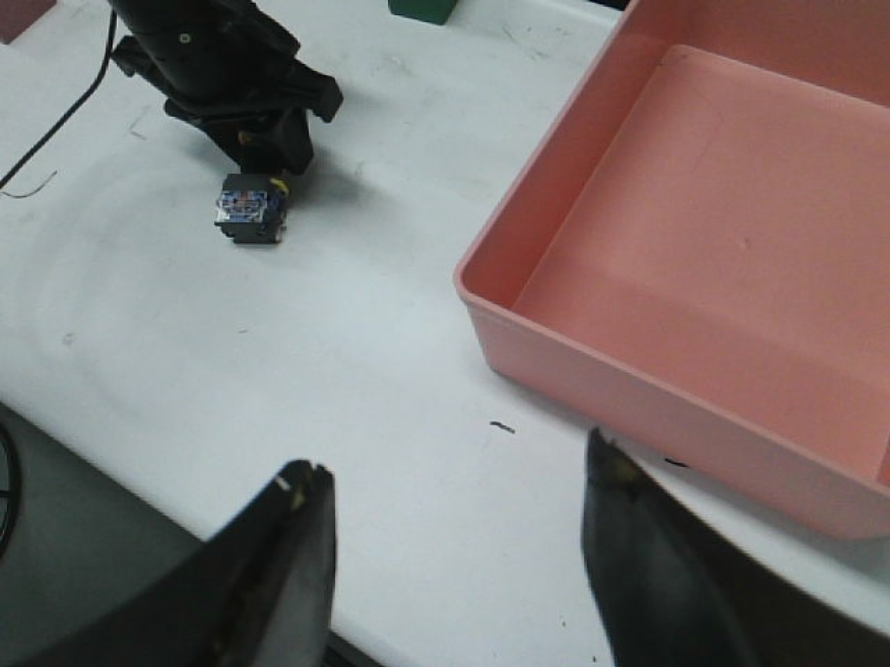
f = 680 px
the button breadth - 4.4 centimeters
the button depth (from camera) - 45.4 centimeters
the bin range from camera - 32.1 centimeters
